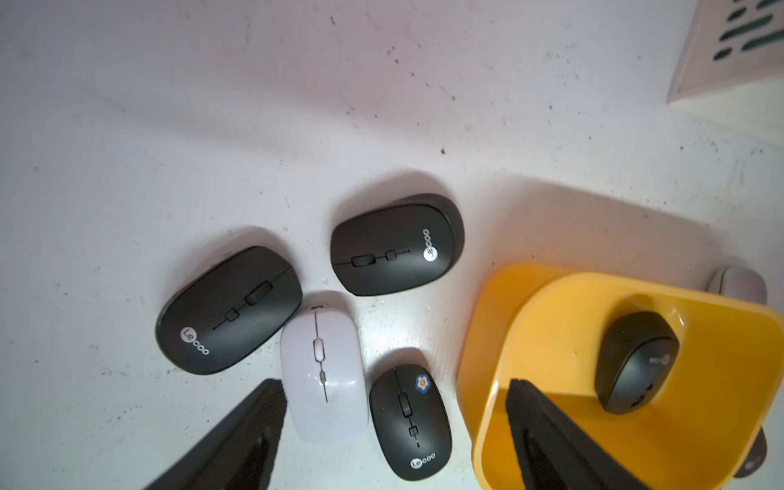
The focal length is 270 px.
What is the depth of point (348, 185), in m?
0.197
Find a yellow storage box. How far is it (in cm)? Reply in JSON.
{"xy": [545, 312], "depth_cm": 24.0}
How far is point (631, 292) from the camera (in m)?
0.250
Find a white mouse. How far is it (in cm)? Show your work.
Pixel: (325, 388)
Endpoints: (312, 308), (334, 443)
Apparent size = √((334 − 312)² + (443 − 308)²) = 137 px
True size ≈ 10.5 cm
Distance = focal length × true size ÷ apparent size = 270 × 10.5 ÷ 137 = 20.7 cm
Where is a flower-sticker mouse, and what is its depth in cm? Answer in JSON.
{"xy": [423, 381], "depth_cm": 21.8}
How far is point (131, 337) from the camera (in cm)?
19.4
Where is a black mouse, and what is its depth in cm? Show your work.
Pixel: (221, 317)
Endpoints: (202, 275), (255, 348)
Apparent size = √((255 − 202)² + (348 − 275)²) = 90 px
True size ≈ 5.6 cm
Distance = focal length × true size ÷ apparent size = 270 × 5.6 ÷ 90 = 16.8 cm
